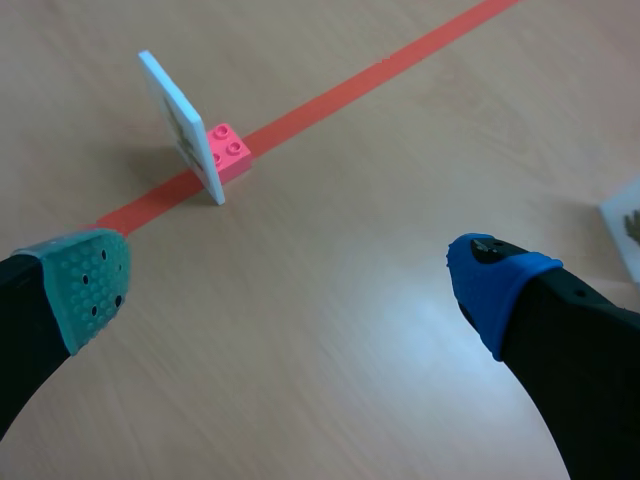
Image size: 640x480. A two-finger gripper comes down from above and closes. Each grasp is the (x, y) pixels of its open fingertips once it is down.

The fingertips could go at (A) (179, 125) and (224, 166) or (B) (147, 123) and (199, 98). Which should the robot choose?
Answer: B

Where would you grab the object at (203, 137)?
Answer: [[158, 132], [204, 109]]

